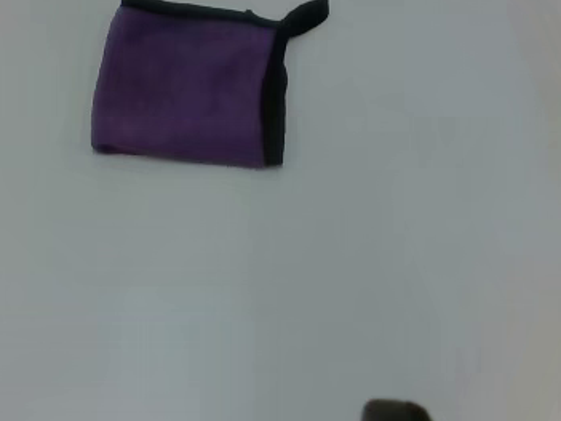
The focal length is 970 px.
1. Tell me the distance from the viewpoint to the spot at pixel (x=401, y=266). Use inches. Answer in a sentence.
The distance between the lens and the spot at pixel (x=401, y=266) is 21.4 inches.
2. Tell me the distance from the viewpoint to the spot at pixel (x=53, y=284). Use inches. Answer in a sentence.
The distance between the lens and the spot at pixel (x=53, y=284) is 20.5 inches.
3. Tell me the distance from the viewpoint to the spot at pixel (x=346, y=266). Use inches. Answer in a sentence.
The distance between the lens and the spot at pixel (x=346, y=266) is 21.3 inches.
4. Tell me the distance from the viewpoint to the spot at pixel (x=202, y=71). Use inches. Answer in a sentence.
The distance between the lens and the spot at pixel (x=202, y=71) is 23.3 inches.
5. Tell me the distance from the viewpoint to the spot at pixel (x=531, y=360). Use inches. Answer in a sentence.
The distance between the lens and the spot at pixel (x=531, y=360) is 20.5 inches.
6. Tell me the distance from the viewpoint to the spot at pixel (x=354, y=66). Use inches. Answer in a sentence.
The distance between the lens and the spot at pixel (x=354, y=66) is 24.2 inches.
